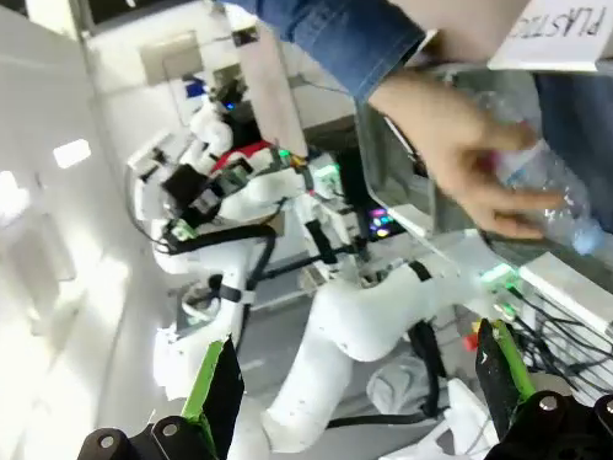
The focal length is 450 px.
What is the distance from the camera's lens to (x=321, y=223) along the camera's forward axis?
200.0 centimetres

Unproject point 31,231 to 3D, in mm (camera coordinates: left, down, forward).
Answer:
(1744, 6, 2483)

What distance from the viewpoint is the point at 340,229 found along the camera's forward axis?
1875 millimetres

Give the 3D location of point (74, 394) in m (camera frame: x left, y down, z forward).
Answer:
(1.368, 0.941, 2.266)

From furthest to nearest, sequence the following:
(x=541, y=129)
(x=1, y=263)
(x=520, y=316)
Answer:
(x=1, y=263)
(x=520, y=316)
(x=541, y=129)

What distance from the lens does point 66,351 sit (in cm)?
240.7

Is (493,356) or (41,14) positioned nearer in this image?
(493,356)

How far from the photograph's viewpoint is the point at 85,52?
454.1 centimetres

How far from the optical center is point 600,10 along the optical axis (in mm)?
247

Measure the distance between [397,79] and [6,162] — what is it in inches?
112.64

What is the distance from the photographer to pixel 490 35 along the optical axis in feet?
1.548

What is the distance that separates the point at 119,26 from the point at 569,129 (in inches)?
208.27

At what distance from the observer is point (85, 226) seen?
339.9 centimetres

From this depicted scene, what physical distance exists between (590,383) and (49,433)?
7.555ft

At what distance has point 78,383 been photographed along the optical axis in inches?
93.55

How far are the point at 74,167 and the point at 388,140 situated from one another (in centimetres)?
352.0

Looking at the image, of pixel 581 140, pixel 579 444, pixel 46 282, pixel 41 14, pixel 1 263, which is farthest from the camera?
pixel 41 14

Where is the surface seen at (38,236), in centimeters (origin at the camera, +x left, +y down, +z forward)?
(173.2, 3.8, 255.5)

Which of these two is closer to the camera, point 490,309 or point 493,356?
point 493,356

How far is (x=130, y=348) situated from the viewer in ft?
11.201

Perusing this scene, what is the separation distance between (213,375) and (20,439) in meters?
2.180

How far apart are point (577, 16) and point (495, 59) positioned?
3.41 inches

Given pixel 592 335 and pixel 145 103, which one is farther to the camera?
pixel 145 103
